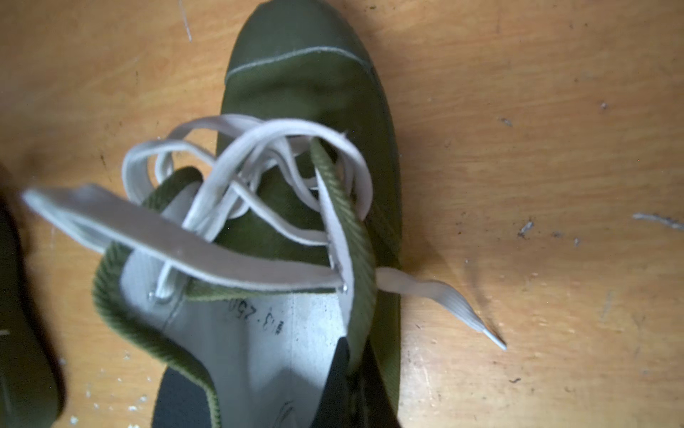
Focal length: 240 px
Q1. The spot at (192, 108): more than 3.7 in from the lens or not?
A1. yes

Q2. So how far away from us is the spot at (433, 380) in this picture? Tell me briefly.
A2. From the viewpoint of this photo, the spot at (433, 380) is 0.139 m away.

